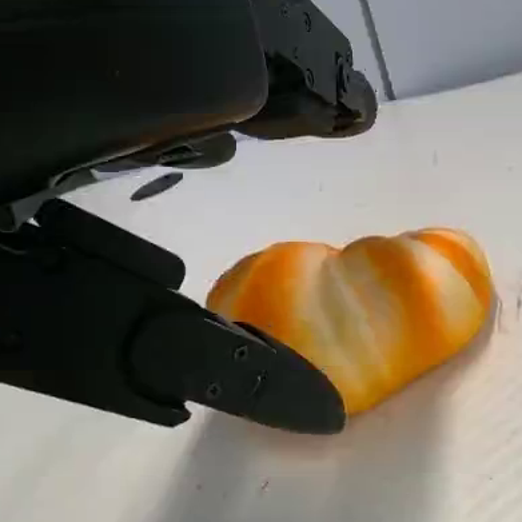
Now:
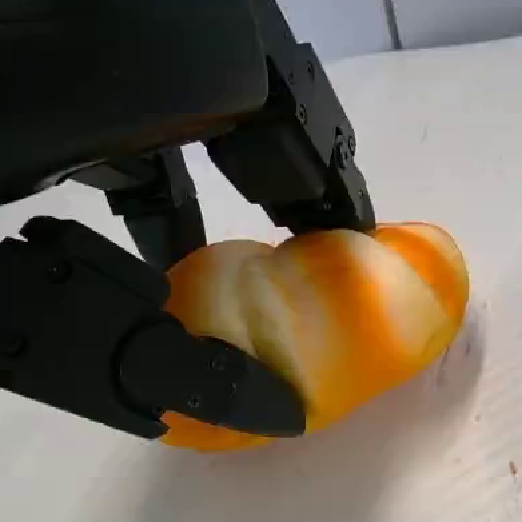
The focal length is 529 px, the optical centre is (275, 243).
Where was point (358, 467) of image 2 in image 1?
[440, 405]
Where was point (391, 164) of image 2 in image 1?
[409, 185]
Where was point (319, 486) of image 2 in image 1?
[407, 425]
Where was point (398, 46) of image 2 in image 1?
[392, 97]
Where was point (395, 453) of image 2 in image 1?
[472, 388]
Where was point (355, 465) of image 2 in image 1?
[437, 403]
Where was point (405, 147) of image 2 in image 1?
[418, 171]
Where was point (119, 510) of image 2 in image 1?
[214, 479]
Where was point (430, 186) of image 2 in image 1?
[450, 194]
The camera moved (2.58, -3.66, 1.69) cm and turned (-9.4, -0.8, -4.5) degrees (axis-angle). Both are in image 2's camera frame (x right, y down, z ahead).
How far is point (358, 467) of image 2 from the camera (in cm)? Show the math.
In image 1: (440, 405)
Lens distortion: small
Corrected for the turn = (440, 405) rotated by (9.4, 0.8, 4.5) degrees = (432, 327)
Parallax in y = 327 - 467 = -140 px
Pixels from centre = 327 - 243 = 84 px
Depth = (focal length · move down - pixels from centre · move ahead) / parallax = (529 · (-3.66) - 84 · 1.69) / (-140) = (-1936.14 - 141.96) / (-140) = -2078.1 / (-140) = 14.8 cm
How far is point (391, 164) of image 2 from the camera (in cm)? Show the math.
In image 1: (409, 185)
Lens distortion: small
Corrected for the turn = (409, 185) rotated by (9.4, 0.8, 4.5) degrees = (429, 106)
Parallax in y = 106 - 164 = -58 px
Pixels from centre = 106 - 243 = -137 px
Depth = (focal length · move down - pixels from centre · move ahead) / parallax = (529 · (-3.66) - (-137) · 1.69) / (-58) = (-1936.14 - (-231.53)) / (-58) = -1704.61 / (-58) = 29.4 cm
